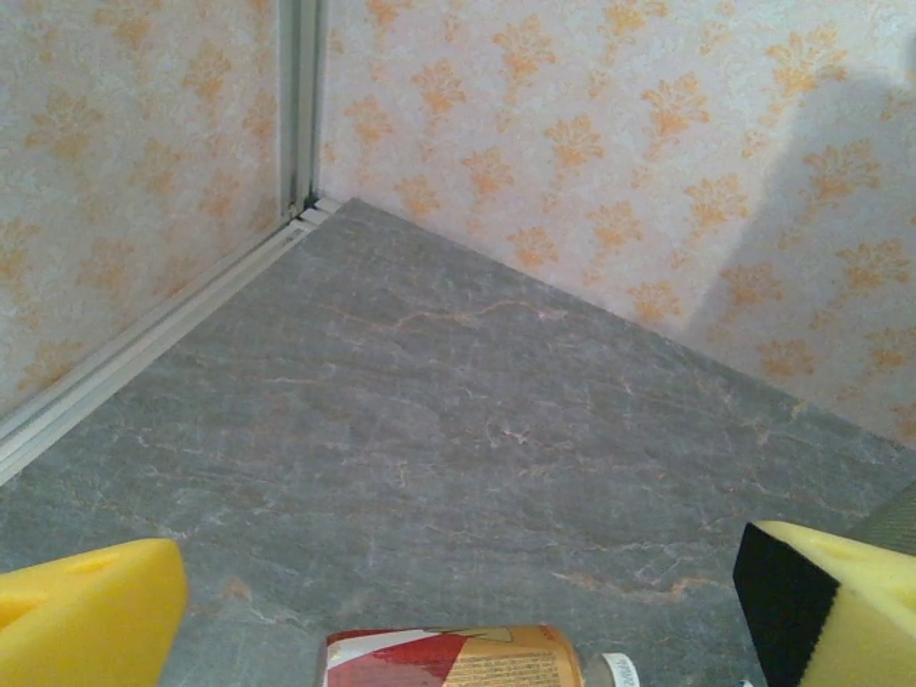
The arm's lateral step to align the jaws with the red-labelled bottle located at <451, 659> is 0.3 centimeters left.
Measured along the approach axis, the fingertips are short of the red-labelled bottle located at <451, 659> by 12.4 centimeters.
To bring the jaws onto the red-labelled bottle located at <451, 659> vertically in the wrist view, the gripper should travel 20.5 centimeters down.
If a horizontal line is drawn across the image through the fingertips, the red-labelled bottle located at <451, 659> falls below it.
